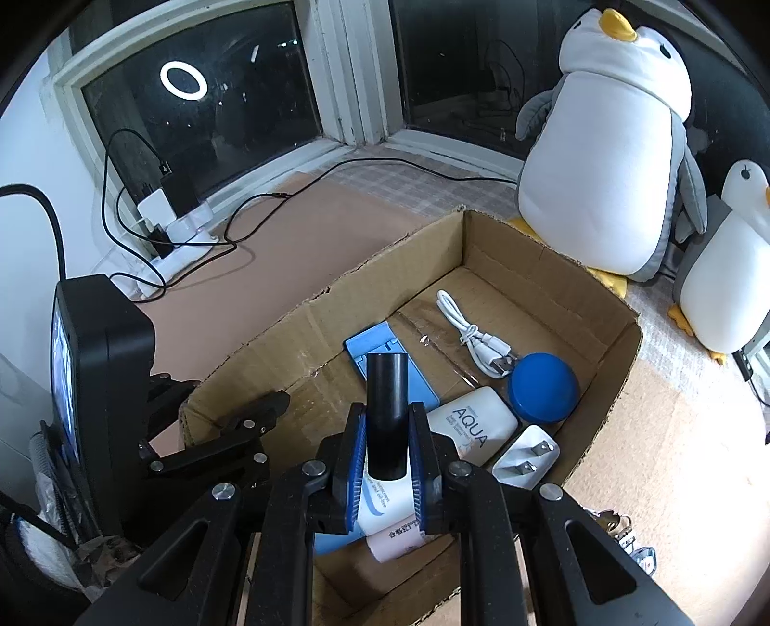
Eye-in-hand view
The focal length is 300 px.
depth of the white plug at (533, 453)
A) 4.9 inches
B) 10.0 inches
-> A)
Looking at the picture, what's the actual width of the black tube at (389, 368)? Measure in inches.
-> 0.6 inches
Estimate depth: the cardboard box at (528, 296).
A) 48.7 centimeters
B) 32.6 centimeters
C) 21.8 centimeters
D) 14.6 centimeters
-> C)
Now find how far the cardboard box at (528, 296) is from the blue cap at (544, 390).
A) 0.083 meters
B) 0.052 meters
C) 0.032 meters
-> A)
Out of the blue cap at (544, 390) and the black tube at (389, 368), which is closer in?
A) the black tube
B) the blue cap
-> A)
